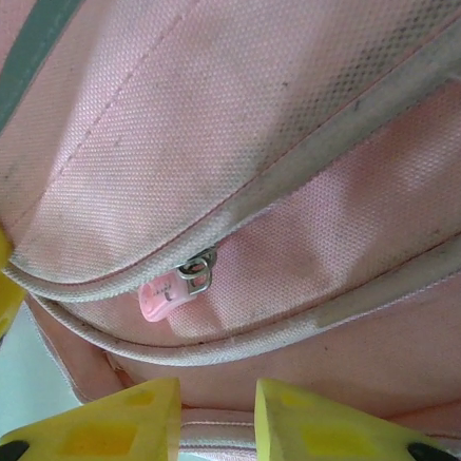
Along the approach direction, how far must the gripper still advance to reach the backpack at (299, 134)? 0.7cm
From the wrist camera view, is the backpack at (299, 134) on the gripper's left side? no
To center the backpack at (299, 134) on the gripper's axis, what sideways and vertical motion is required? 1.4cm right and 5.8cm up
